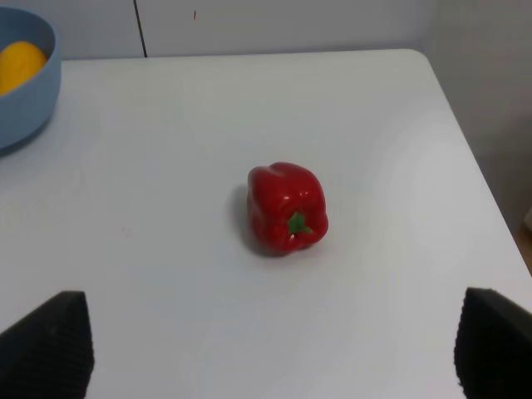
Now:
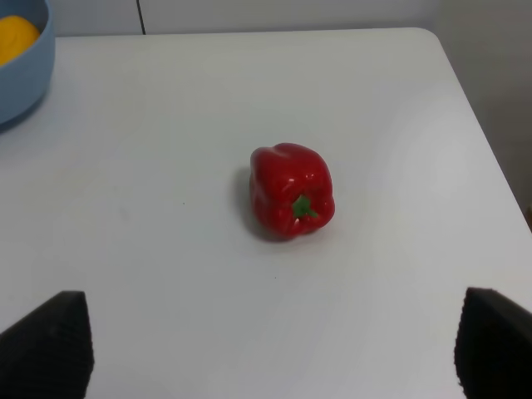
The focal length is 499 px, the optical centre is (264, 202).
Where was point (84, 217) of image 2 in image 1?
[89, 234]
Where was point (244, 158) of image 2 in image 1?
[242, 178]
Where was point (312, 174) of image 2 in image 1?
[306, 192]
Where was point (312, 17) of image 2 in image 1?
[307, 40]
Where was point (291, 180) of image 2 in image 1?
[286, 198]
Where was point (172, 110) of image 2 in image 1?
[173, 130]
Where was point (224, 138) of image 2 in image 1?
[222, 157]
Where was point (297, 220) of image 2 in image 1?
[292, 236]
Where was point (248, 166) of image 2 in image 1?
[245, 185]
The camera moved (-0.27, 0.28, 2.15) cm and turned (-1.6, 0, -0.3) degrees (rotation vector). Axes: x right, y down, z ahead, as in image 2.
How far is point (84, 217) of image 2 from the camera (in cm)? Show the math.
Same point in image 1: (89, 234)
Lens distortion: small
With the camera's turn undone = (89, 234) rotated by (1.6, 0, 0.3) degrees = (89, 219)
Disparity in x = 89 − 84 = 5 px, too small to triangulate
Estimated depth ≈ 47.2 cm
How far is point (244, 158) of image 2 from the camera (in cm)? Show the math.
Same point in image 1: (242, 178)
Lens distortion: small
With the camera's turn undone = (242, 178) rotated by (1.6, 0, 0.3) degrees = (242, 164)
Disparity in y = 164 − 158 = 6 px, too small to triangulate
Estimated depth ≈ 52.4 cm
